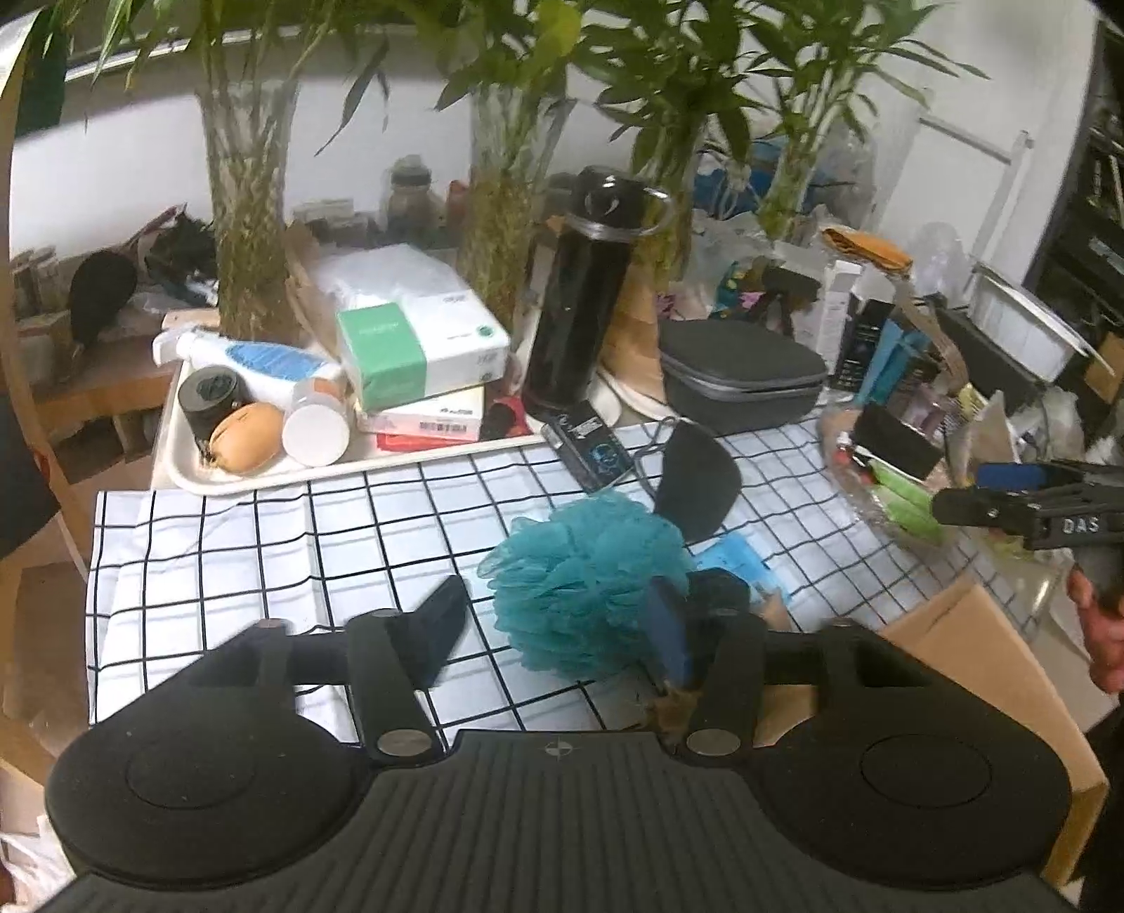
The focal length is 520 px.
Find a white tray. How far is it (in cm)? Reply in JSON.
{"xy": [181, 461], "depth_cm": 35.0}
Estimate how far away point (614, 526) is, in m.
0.28
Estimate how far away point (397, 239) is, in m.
0.77
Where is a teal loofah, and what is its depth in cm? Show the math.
Location: (567, 578)
Endpoints: (496, 619), (688, 553)
Apparent size = sqrt((688 - 496)^2 + (619 - 553)^2) = 203 px
Physical size: about 11.1 cm
Distance = focal length * physical size / apparent size = 520 * 11.1 / 203 = 28.4 cm
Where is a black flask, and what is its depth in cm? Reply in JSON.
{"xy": [598, 236], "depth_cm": 38.6}
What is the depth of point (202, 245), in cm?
56.5
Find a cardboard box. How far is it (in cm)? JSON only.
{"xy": [957, 632], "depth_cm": 21.1}
